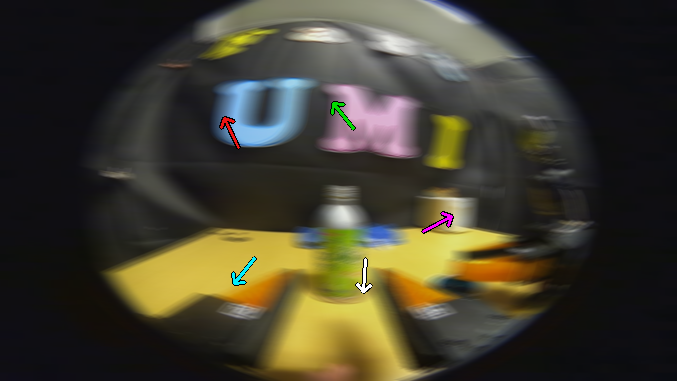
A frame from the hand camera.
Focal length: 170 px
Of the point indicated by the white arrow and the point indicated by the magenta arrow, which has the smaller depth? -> point indicated by the white arrow
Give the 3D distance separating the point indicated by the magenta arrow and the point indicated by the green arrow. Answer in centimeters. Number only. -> 71.9
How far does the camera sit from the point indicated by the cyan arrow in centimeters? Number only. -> 21.3
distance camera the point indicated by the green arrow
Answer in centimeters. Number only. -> 55.3
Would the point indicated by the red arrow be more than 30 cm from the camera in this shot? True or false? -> true
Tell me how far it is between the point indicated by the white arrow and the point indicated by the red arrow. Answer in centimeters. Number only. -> 69.3
